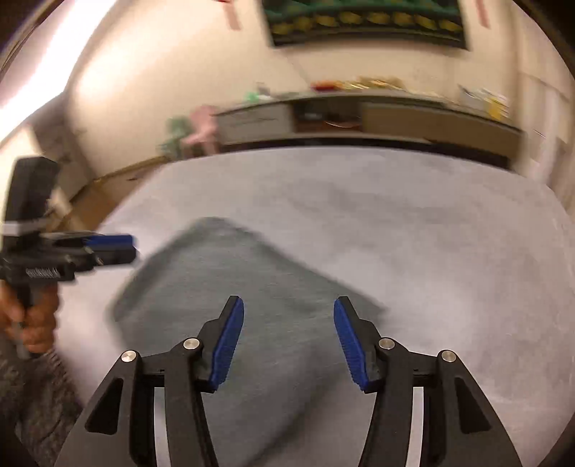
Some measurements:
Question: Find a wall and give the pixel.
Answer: column 371, row 63

